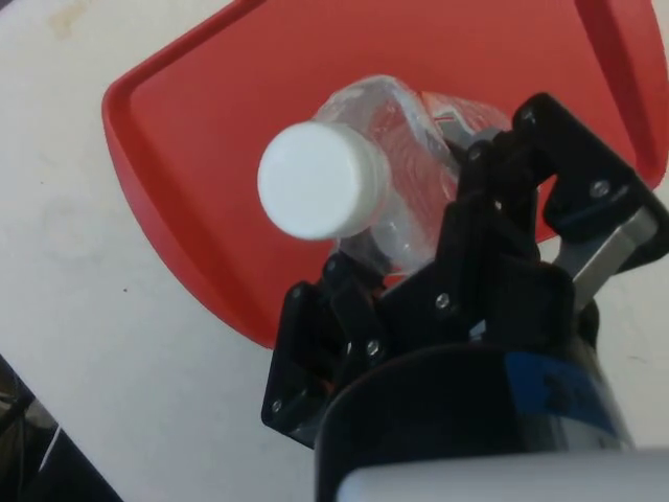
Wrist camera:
The distance between the lens and point (261,385) is 59.3 centimetres.
Point (75,255) sits 56.4 centimetres from the camera.
From where the picture was taken, point (167,445) is about 64.0 centimetres away.
From the lens, point (406,15) is about 43.9 centimetres away.
The camera sees point (100,211) at a depth of 54.2 centimetres.
